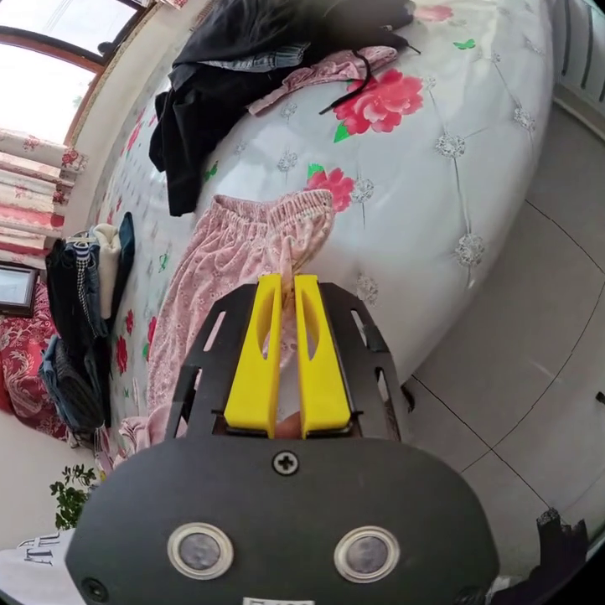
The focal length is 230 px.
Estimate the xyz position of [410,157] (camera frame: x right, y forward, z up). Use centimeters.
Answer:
(18.6, 32.3, 23.4)

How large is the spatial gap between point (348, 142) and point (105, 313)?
1375 mm

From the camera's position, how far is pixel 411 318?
0.329m

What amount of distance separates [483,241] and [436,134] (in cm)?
19.2

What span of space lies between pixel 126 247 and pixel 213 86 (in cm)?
83.8

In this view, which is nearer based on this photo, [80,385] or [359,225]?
[359,225]

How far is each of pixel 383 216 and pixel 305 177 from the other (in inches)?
7.56

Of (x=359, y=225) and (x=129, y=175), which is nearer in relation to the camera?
(x=359, y=225)

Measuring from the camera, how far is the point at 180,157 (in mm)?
594

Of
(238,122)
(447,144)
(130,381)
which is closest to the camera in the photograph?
(447,144)

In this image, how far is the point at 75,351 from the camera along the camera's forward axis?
910mm

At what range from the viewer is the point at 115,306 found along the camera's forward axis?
3.385 ft

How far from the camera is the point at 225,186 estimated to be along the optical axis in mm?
575

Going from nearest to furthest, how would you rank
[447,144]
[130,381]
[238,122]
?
[447,144]
[238,122]
[130,381]

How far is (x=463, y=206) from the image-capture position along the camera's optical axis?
0.282m

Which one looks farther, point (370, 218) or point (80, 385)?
point (80, 385)

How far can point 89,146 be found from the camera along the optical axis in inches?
54.44

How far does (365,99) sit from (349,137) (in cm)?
10.7

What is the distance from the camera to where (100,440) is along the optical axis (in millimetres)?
1400

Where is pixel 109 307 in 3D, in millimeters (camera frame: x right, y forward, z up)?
(-1045, 999, -48)

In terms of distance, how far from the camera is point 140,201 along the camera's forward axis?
970mm

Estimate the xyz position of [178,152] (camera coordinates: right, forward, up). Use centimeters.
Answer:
(-39.8, 58.8, 48.6)

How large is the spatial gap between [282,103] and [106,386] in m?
1.791
